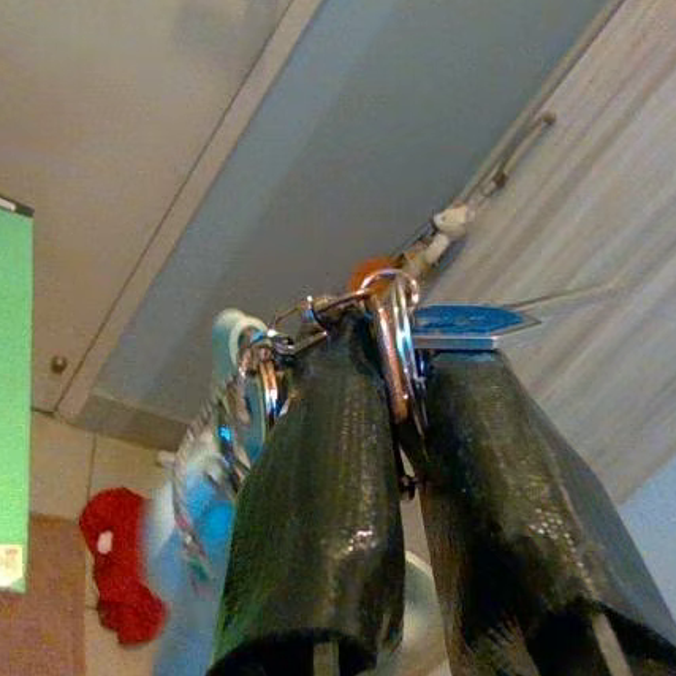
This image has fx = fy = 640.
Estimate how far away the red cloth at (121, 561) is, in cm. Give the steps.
Real size ≈ 25.6 cm
Endpoints: (107, 491), (137, 642)
Size in pixels = √((137 - 107)² + (642 - 491)²) = 154 px
Distance from the camera = focal length × real size / size in pixels = 640 × 25.6 / 154 = 106.4 cm
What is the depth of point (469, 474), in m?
0.07
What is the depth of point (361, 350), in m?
0.08
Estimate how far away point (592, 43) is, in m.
0.80
